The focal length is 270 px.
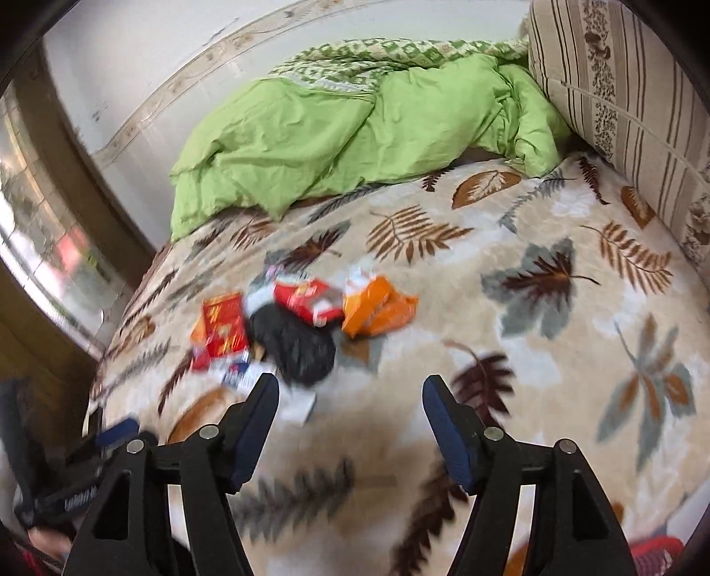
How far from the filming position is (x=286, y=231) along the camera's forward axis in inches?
19.99

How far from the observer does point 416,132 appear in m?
0.459

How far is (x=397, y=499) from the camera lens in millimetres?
172

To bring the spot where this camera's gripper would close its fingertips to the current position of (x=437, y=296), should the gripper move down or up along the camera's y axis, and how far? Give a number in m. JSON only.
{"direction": "up", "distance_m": 0.047}

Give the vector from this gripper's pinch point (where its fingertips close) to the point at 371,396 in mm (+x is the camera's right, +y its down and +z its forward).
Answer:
(19, 48, 116)

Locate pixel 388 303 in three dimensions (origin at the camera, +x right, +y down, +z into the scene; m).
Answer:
(0.037, -0.002, 0.259)

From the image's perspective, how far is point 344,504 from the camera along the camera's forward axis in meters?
0.180

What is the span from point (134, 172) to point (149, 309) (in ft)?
2.615

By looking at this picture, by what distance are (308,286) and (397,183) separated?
1.117ft

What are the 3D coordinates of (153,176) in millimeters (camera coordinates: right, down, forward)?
(-833, -551, 833)

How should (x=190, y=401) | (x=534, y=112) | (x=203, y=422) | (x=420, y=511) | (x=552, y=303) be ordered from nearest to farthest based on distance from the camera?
(x=420, y=511), (x=552, y=303), (x=203, y=422), (x=190, y=401), (x=534, y=112)

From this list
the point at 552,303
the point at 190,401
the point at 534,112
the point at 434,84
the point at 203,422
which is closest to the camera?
the point at 552,303

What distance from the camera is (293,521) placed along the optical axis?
0.586ft

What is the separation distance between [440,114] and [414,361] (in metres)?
0.482

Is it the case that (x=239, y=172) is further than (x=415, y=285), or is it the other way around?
(x=239, y=172)

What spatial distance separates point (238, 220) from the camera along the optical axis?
61.4 centimetres

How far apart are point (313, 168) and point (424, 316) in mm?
400

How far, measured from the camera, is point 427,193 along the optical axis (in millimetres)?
450

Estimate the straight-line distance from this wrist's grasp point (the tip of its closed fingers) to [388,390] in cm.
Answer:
12.6

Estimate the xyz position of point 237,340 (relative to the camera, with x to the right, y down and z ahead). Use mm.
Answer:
(-124, 38, 281)

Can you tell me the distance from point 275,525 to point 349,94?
70.7 centimetres

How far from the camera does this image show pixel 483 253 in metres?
0.309

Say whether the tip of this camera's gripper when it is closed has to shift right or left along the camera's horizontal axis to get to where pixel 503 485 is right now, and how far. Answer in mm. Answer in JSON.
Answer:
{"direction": "right", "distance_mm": 38}

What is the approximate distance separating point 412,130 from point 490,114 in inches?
7.19

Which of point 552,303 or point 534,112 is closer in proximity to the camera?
point 552,303

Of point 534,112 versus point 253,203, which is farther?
point 253,203

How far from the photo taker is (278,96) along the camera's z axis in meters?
0.481
